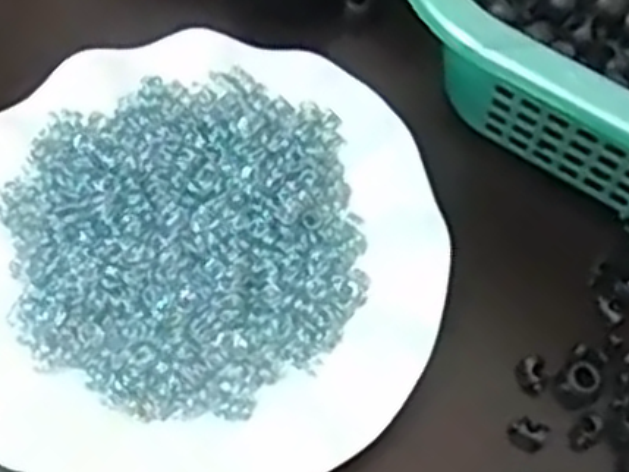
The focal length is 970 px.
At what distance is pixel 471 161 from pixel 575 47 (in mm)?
69

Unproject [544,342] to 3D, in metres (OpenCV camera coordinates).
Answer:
(0.087, 0.040, 0.368)

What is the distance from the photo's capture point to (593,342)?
14.49 inches

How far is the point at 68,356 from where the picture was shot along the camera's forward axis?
34.7 centimetres

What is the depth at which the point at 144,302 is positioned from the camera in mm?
355

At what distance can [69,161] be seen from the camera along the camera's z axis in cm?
37.1

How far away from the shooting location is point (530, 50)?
30.9cm

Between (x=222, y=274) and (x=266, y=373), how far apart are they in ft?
0.130

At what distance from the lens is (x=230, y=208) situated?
14.40 inches

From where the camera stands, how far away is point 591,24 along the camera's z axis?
34.7cm

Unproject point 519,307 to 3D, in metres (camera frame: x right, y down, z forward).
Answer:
(0.078, 0.027, 0.372)

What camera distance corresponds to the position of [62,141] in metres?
0.374

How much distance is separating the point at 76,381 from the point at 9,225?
0.066 m

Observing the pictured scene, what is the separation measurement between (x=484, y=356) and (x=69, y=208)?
0.546 ft

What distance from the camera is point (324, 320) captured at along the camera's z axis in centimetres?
35.8

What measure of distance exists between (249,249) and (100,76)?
0.094 meters

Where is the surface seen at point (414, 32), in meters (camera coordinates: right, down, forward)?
(0.042, -0.087, 0.415)

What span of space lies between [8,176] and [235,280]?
0.096m
